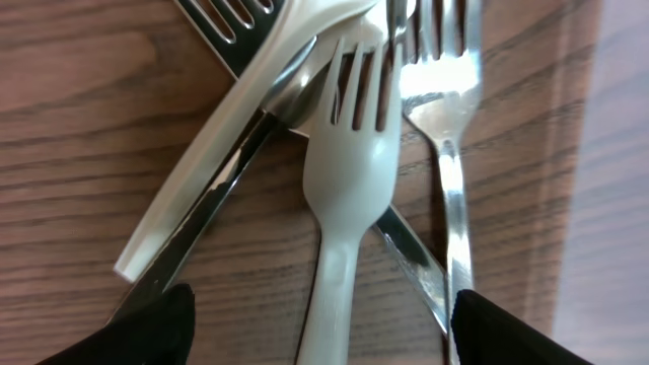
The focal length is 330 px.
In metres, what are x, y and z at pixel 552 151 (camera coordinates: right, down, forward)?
(0.071, -0.010, 0.102)

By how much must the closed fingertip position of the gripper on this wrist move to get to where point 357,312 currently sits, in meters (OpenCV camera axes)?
(0.013, 0.014, 0.027)

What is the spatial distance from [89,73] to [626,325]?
0.667 feet

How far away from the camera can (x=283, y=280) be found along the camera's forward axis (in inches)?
4.68

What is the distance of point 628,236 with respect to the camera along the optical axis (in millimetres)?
110

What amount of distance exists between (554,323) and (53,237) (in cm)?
18.5

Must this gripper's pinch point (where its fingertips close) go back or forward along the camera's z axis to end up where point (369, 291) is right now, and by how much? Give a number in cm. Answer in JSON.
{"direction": "forward", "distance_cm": 2.4}

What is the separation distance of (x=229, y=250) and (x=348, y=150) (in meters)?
0.06

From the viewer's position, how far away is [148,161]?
0.353ft

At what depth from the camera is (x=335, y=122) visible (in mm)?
93

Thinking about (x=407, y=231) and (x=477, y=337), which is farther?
(x=407, y=231)

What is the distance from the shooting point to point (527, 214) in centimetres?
10.9

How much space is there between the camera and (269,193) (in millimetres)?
109

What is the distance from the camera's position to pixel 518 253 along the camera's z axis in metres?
0.11

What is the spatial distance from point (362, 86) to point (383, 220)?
4.5cm

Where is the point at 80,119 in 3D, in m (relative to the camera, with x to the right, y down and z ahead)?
(-0.079, -0.021, 0.104)

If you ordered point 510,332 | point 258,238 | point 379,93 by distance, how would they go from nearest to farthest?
1. point 510,332
2. point 379,93
3. point 258,238

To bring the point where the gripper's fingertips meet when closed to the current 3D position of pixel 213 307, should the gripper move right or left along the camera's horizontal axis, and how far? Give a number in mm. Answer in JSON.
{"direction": "left", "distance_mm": 41}

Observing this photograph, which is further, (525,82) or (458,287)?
(458,287)

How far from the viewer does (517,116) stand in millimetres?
100

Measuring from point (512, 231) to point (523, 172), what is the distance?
0.81 inches

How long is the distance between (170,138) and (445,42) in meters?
0.09

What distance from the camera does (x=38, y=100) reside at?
10.3 cm

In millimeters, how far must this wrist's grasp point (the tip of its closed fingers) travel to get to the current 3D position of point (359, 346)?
44

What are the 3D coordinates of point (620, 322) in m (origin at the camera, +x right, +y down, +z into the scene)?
(0.108, 0.051, 0.120)

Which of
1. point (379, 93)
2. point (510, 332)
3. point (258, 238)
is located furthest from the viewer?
point (258, 238)

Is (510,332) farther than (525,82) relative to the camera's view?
No
